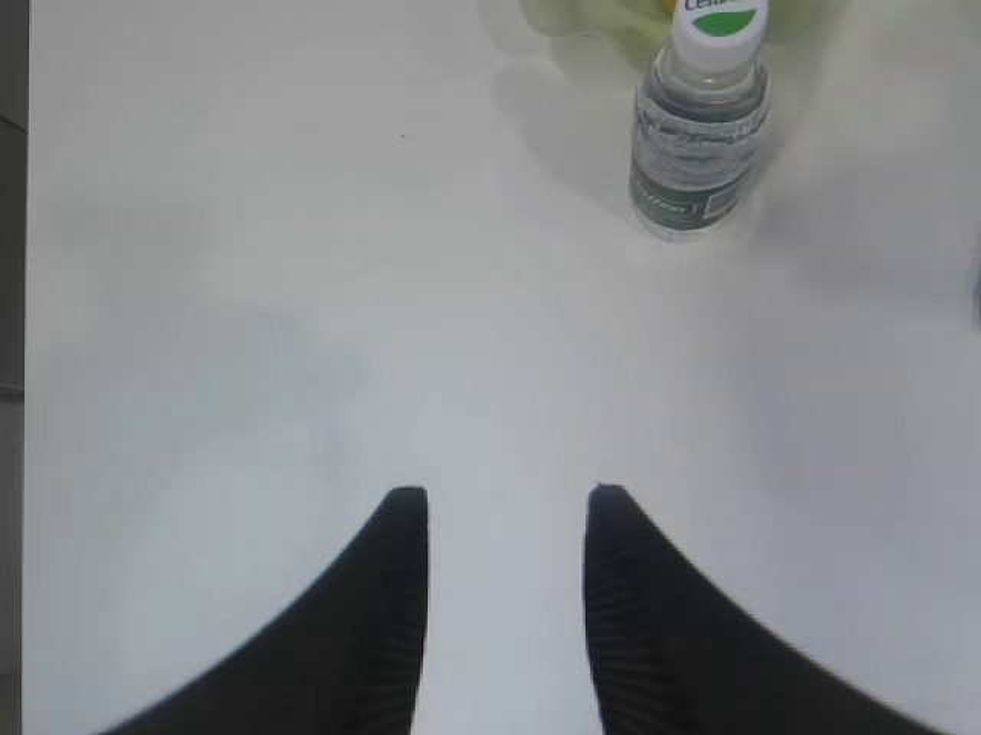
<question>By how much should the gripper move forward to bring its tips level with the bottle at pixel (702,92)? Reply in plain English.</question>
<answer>In the gripper's forward direction, the gap from the tips to the bottle at pixel (702,92) measures 20.5 cm.</answer>
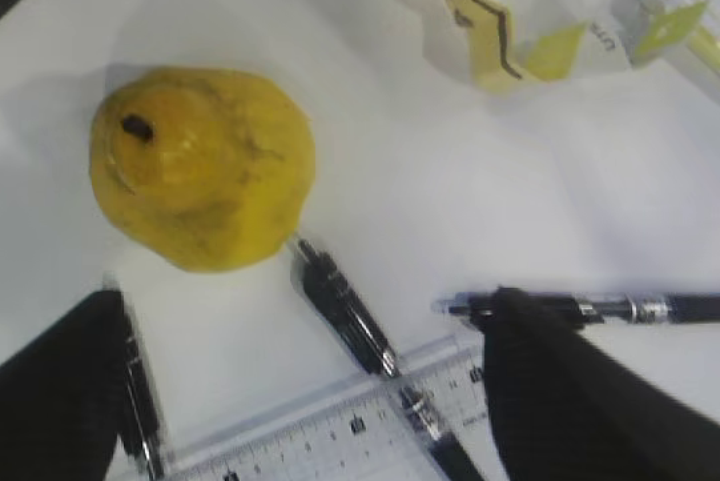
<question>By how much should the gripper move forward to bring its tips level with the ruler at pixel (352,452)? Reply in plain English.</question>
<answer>In the gripper's forward direction, the gap from the tips to the ruler at pixel (352,452) measures 9.5 cm.</answer>
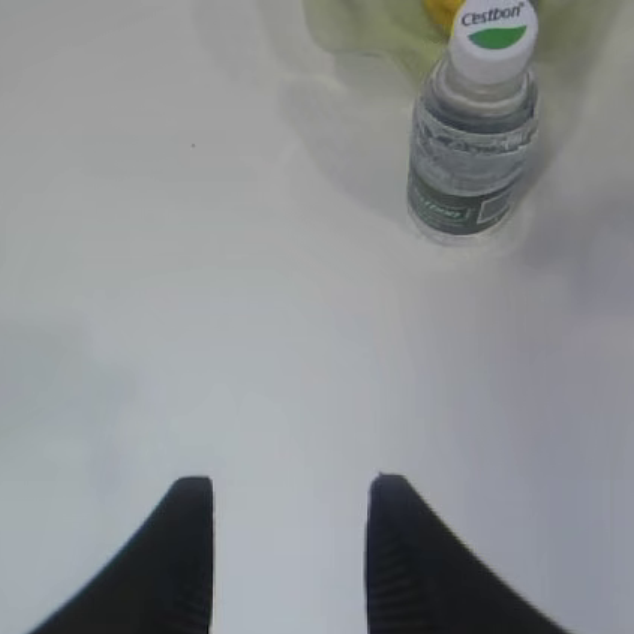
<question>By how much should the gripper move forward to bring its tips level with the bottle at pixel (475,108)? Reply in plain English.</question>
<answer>In the gripper's forward direction, the gap from the tips to the bottle at pixel (475,108) measures 22.5 cm.</answer>
